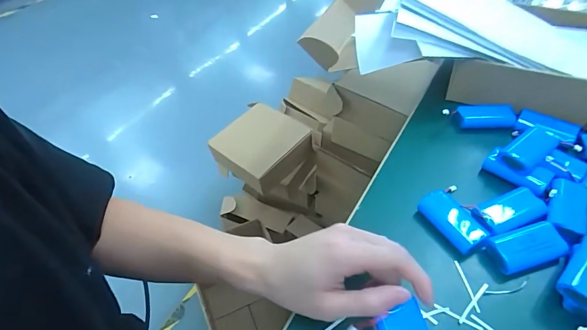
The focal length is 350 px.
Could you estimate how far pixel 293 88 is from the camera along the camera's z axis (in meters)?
1.12

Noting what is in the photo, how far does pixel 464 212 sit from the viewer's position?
370mm

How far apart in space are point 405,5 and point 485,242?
30.4 cm

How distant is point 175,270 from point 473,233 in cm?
30.2

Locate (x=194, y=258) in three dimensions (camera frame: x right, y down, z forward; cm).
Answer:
(-9.4, 8.9, 33.7)

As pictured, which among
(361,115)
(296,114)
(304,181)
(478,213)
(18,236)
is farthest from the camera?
(296,114)

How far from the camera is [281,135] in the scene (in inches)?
35.87

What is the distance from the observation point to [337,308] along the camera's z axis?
27.2 cm

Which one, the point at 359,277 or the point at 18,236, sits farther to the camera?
the point at 359,277

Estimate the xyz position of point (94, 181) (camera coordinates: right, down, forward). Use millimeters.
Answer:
(-215, 17, 383)

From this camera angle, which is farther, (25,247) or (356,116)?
(356,116)

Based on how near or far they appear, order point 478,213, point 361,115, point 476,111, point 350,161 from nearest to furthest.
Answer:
point 478,213, point 476,111, point 361,115, point 350,161

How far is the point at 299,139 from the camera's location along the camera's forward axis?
2.949 ft

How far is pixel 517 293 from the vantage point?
12.84 inches

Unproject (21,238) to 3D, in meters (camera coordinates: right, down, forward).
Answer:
(-0.173, 0.046, 0.225)

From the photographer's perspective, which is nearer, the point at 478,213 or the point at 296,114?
the point at 478,213

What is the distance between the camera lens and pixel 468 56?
0.44 meters

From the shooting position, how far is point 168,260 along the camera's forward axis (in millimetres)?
354

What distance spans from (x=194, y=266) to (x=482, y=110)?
0.40 m

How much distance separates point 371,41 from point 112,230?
425 mm

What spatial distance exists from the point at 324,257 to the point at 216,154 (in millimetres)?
664

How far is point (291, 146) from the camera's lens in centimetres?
88.8

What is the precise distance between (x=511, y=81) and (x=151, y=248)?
524mm
